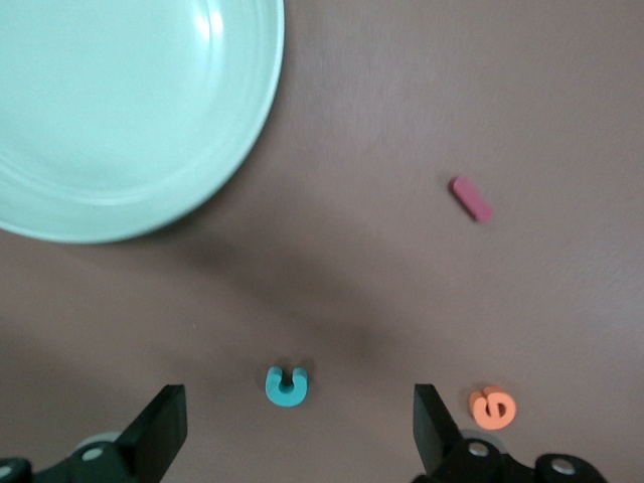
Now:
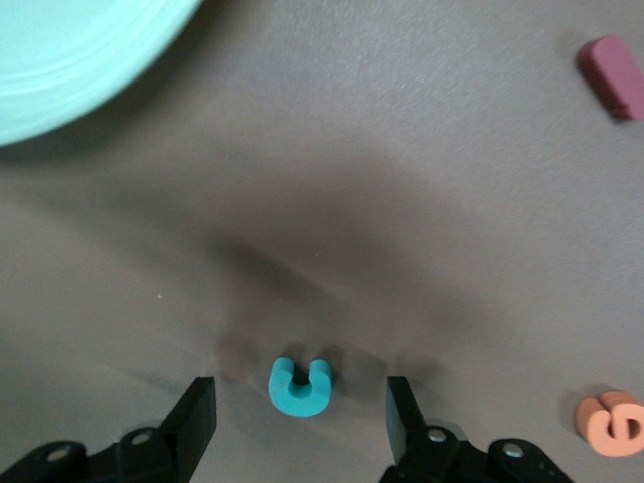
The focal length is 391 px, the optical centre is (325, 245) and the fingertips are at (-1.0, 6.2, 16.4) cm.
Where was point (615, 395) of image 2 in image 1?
[490, 389]
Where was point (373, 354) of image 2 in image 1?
[335, 362]
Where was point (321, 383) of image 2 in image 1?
[300, 383]
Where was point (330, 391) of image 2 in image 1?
[306, 388]
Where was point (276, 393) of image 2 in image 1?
[270, 390]
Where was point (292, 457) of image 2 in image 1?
[280, 436]
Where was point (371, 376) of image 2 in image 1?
[334, 377]
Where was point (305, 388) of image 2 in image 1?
[289, 387]
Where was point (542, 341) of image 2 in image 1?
[444, 353]
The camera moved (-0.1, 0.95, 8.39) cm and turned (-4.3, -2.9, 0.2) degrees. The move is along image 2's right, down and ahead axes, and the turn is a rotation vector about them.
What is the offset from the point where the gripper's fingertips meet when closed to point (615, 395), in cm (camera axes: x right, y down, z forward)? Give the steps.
Match in image 1: (490, 389)
Lens distortion: small
Without the rotation = (490, 389) rotated by (4.3, 2.9, -0.2) degrees = (510, 359)
Shift in x = 510 - 615 = -105 px
Pixels from centre = 510 - 325 = 185 px
Depth = (focal length * move right - pixels from centre * move ahead) / shift = (391 * (-0.1) - 185 * 8.39) / (-105) = (-39.1 - 1552.15) / (-105) = -1591.25 / (-105) = 15.2 cm
Right of the camera = (x - centre x) * depth / focal length = (615 - 325) * 15.2 / 391 = 11.3 cm
Down from the camera = (y - centre y) * depth / focal length = (395 - 245) * 15.2 / 391 = 5.8 cm
Offset = (right, down, depth) - fingertips = (11.3, 5.8, 15.2) - (-1.0, 6.2, 16.4) = (12.3, -0.4, -1.2) cm
Between the fingers? no
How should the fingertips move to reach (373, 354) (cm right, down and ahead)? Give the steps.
Match in image 1: (335, 362)
Lens distortion: small
Without the rotation = (335, 362) rotated by (4.3, 2.9, -0.2) degrees = (355, 331)
Shift in y = 331 - 354 = -23 px
Pixels from centre = 331 - 245 = 86 px
Depth = (focal length * move down - pixels from centre * move ahead) / shift = (391 * 0.95 - 86 * 8.39) / (-23) = (371.45 - 721.54) / (-23) = -350.09 / (-23) = 15.2 cm
Right of the camera = (x - centre x) * depth / focal length = (373 - 325) * 15.2 / 391 = 1.9 cm
Down from the camera = (y - centre y) * depth / focal length = (354 - 245) * 15.2 / 391 = 4.2 cm
Offset = (right, down, depth) - fingertips = (1.9, 4.2, 15.2) - (-1.0, 6.2, 16.4) = (2.9, -2.0, -1.2) cm
Between the fingers? no
